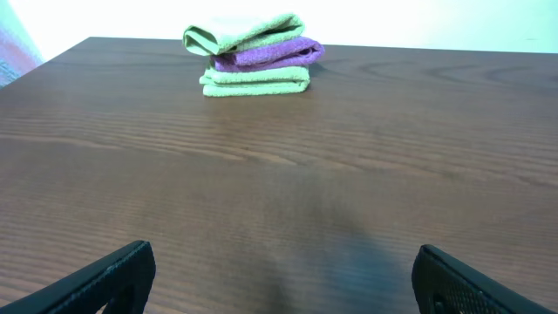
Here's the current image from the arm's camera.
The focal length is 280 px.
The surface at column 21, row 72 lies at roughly 71.7 cm from the camera.
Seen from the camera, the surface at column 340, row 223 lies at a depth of 26.3 cm.
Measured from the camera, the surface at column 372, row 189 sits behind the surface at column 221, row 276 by 6.1 cm.
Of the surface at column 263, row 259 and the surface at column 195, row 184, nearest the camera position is the surface at column 263, row 259.
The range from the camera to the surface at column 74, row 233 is 26.2 cm.
